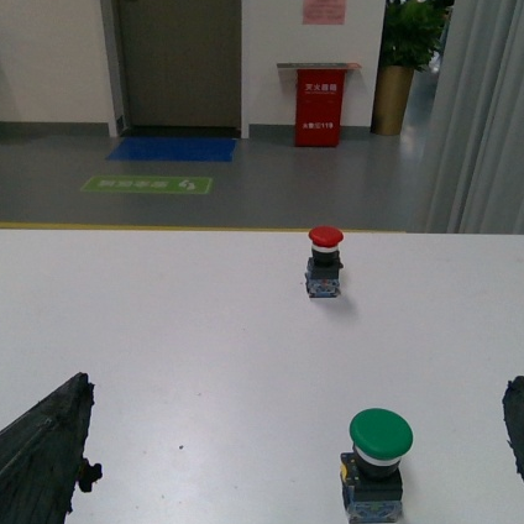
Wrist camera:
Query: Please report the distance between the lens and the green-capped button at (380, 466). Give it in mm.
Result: The depth is 290 mm.
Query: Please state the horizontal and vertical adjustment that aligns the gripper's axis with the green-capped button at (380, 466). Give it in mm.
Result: Just 69 mm right and 172 mm down.
